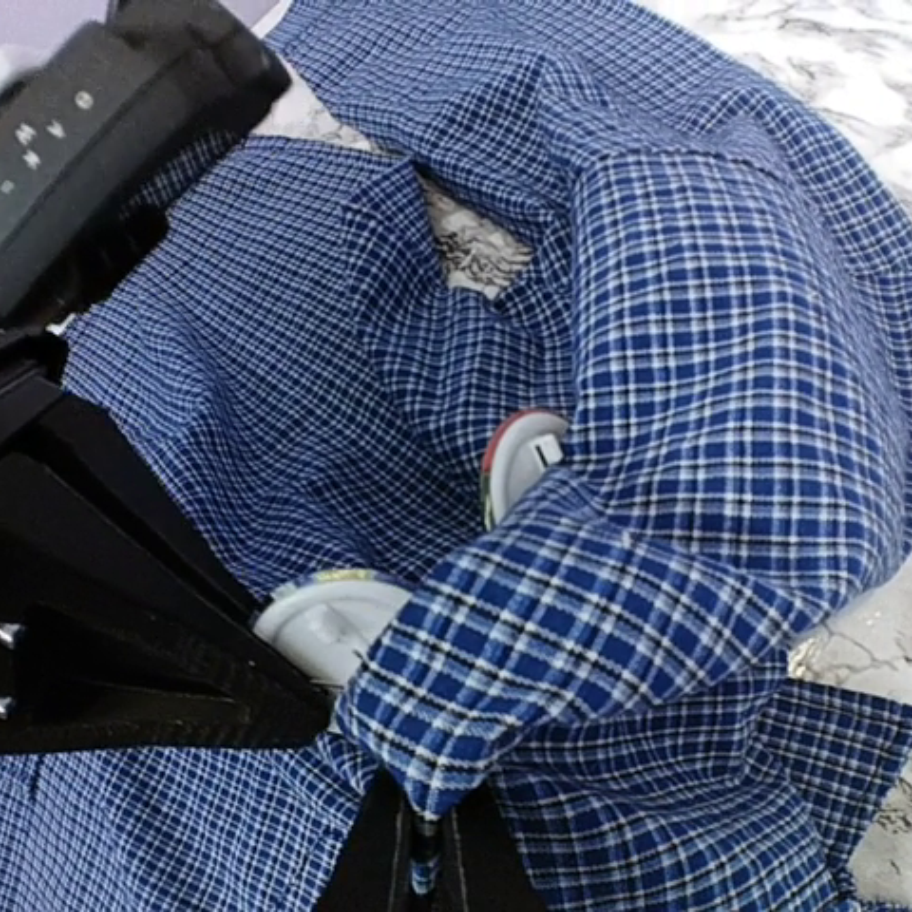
Operator: What is the fingertip distance to the garment at (576, 627)?
(A) 3.6 centimetres
(B) 2.2 centimetres
(C) 6.1 centimetres
Robot: (A) 3.6 centimetres
Operator: The gripper should point straight at the brooch at (523, 462). How far must it move in each in-plane direction?
(A) 2.3 centimetres to the left, 2.6 centimetres up
(B) 2.3 centimetres to the right, 2.6 centimetres down
(C) 2.3 centimetres to the left, 2.6 centimetres down
(D) 2.3 centimetres to the right, 2.6 centimetres up
Robot: (D) 2.3 centimetres to the right, 2.6 centimetres up
Operator: how far do the fingers have to go forward to get to the brooch at (523, 462)
(A) 12.6 centimetres
(B) 5.9 centimetres
Robot: (B) 5.9 centimetres
